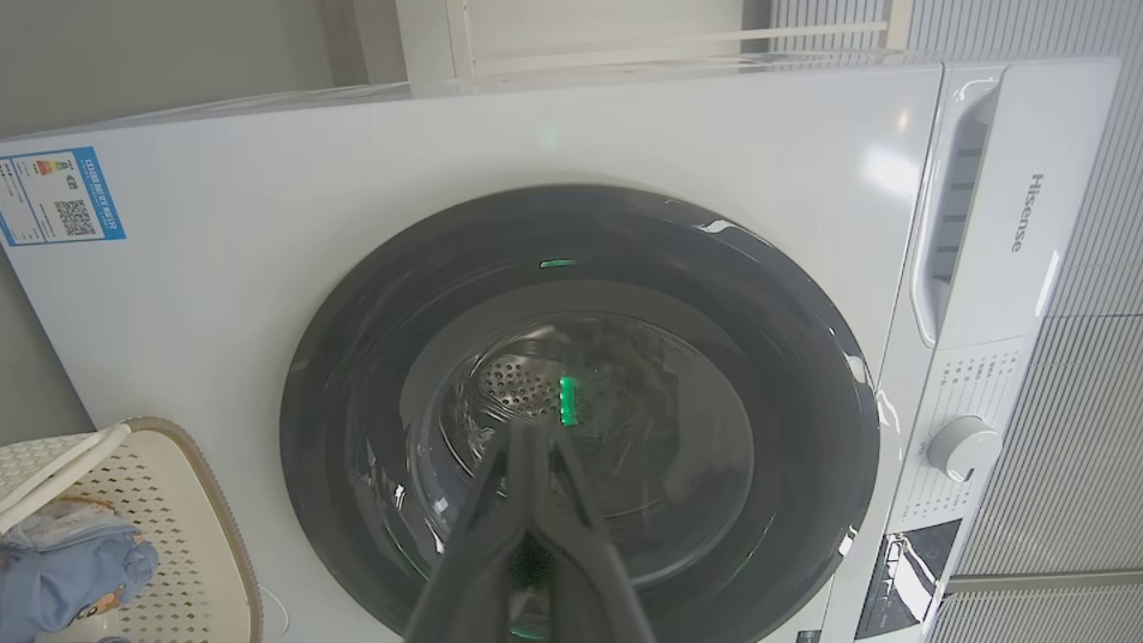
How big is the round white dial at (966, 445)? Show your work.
Real size ≈ 5.3 cm
Endpoints: (944, 473), (985, 423)
Apparent size = √((985 − 944)² + (473 − 423)²) = 65 px
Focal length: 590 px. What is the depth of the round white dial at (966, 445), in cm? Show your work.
Distance from the camera = focal length × real size ÷ apparent size = 590 × 5.3 ÷ 65 = 48.1 cm
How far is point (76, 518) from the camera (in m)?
0.46
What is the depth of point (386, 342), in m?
0.45
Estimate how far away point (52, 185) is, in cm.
42.4
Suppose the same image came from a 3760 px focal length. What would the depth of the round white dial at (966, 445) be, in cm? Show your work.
Distance from the camera = focal length × real size ÷ apparent size = 3760 × 5.3 ÷ 65 = 306.6 cm
